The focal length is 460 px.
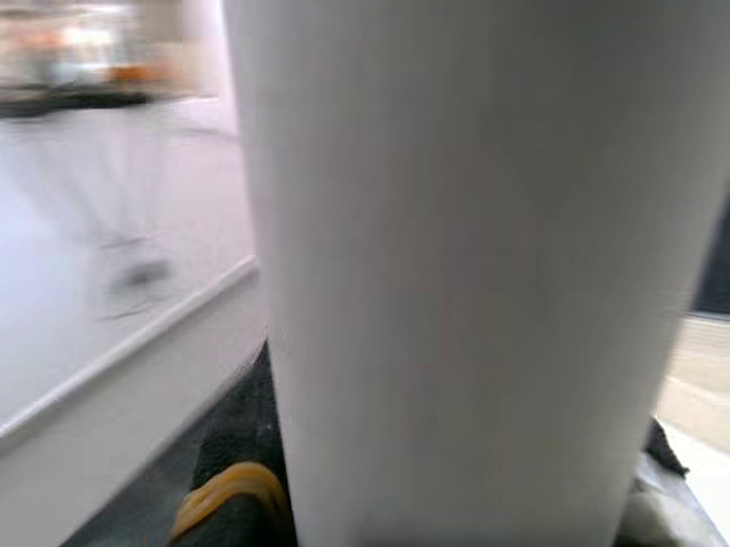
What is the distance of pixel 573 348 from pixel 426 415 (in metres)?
0.02

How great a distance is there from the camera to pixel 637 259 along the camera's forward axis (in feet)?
0.16

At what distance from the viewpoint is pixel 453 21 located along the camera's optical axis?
4.2 cm

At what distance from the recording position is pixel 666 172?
47 mm

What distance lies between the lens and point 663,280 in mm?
53

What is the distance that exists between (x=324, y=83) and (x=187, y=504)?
0.187ft

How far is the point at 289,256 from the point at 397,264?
0.051ft

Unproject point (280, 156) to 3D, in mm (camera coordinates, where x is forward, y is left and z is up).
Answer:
(53, 10, 13)

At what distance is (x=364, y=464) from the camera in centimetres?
6.3

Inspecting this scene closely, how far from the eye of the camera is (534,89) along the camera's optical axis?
4.4 centimetres

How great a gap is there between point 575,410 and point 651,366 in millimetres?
13

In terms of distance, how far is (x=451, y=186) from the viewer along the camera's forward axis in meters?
0.05

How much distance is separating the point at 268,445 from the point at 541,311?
4.2 centimetres

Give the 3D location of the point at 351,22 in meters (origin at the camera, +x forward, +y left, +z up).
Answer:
(0.043, 0.001, 0.024)

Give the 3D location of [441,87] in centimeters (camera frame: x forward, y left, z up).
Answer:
(4.4, -0.7, 1.8)

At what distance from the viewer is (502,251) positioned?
0.05 meters

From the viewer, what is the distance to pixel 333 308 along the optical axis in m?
0.06
